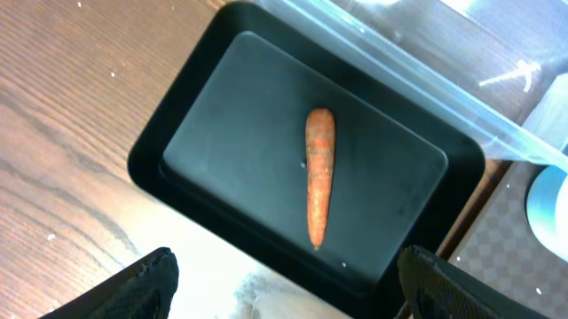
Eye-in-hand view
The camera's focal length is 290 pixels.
**What side-to-side motion aligns the claw with the black tray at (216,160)?
1) right: 68mm
2) left: 68mm**
2

**How far away from the fingertips is the carrot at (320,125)?
1) 95mm
2) 178mm
3) 27mm
4) 51mm**
2

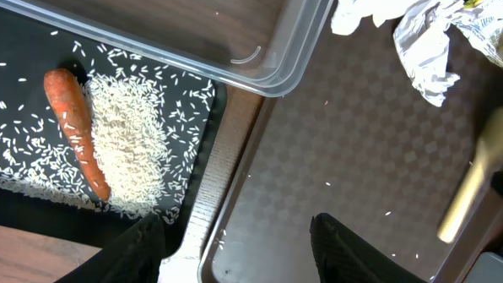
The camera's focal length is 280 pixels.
**What side-to-side motion aligns the claw with the black tray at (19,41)?
1) left: 191mm
2) right: 191mm**
1

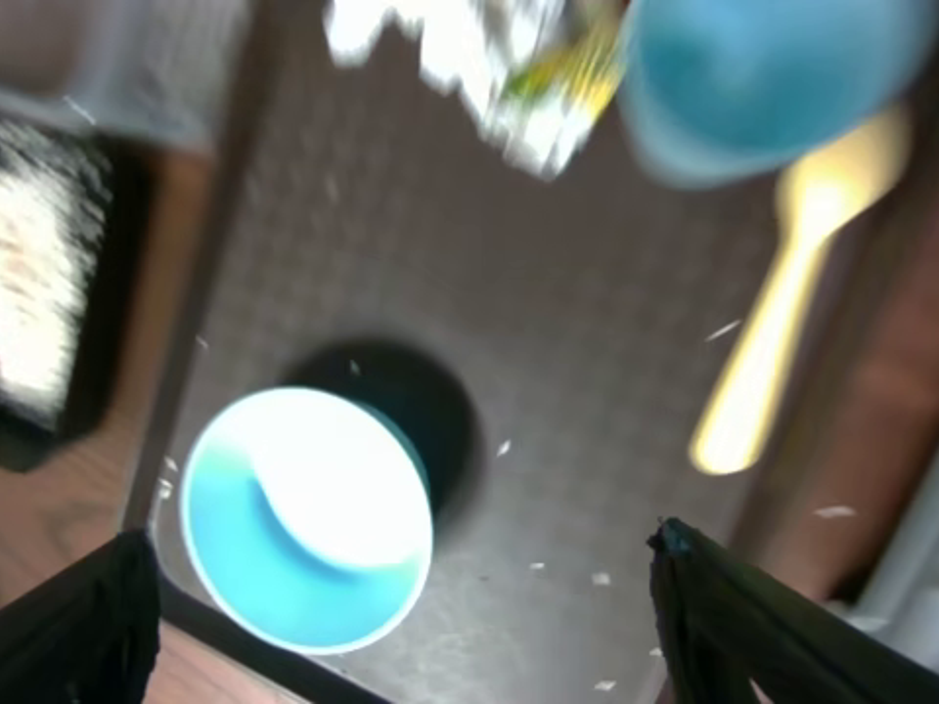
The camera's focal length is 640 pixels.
**What side-to-side motion aligns the claw with the yellow spoon?
1) right: 174mm
2) left: 174mm**
1

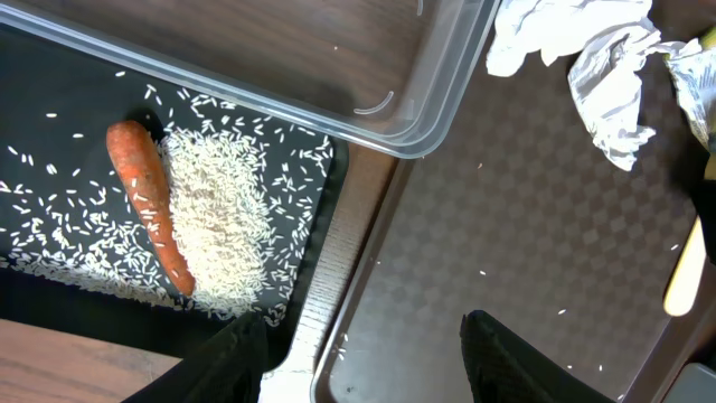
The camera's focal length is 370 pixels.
**What side-to-side motion aligns the claw with the black tray at (58,82)?
1) right: 201mm
2) left: 201mm**
2

